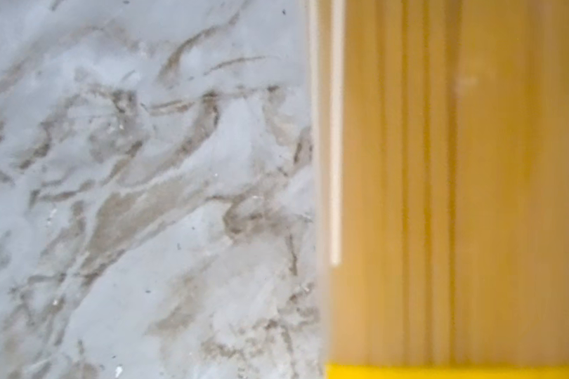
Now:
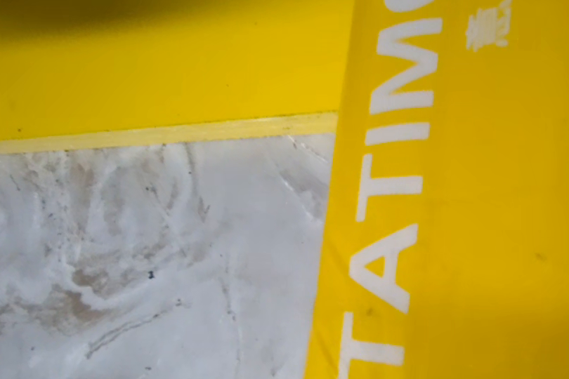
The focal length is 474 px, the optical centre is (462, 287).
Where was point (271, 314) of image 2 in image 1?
out of view
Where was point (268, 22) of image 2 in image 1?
out of view
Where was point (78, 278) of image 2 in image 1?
out of view
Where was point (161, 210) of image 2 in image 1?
out of view
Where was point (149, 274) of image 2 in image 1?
out of view
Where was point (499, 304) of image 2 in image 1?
out of view
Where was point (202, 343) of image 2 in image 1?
out of view
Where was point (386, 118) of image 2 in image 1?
out of view
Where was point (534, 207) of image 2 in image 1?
out of view
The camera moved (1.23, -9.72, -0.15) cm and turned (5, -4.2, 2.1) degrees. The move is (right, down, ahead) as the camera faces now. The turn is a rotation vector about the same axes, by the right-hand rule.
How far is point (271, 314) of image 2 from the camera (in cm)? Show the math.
In image 1: out of view, so can't triangulate
Depth ≈ 15.3 cm
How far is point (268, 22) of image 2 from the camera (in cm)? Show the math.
In image 1: out of view, so can't triangulate
Depth ≈ 15.4 cm
